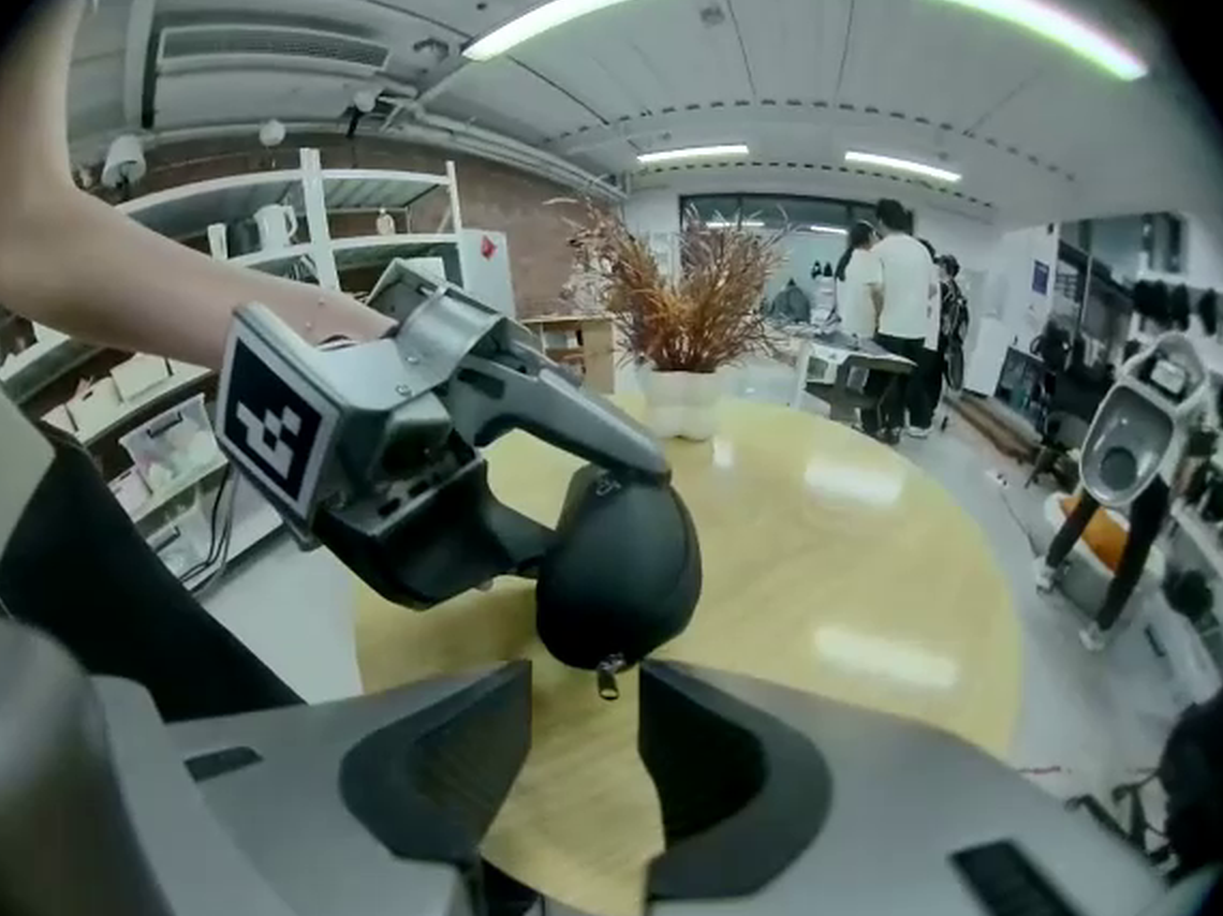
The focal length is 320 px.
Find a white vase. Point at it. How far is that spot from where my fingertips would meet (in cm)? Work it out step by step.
Where the fingertips would meet: pixel (562, 651), depth ≈ 10.7 cm
White vase: pixel (681, 402), depth ≈ 34.1 cm
Forward = object depth − fingertip depth = 34.1 − 10.7 = 23.4 cm
Right of the fingertips ≈ 11.6 cm
Down from the fingertips ≈ -16.2 cm
Total distance = √(forward² + right² + down²) = √(23.4² + 11.6² + (-16.2)²) = 30.7 cm
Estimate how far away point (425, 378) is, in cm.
10.6
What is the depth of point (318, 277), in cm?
116.2
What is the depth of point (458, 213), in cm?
166.5
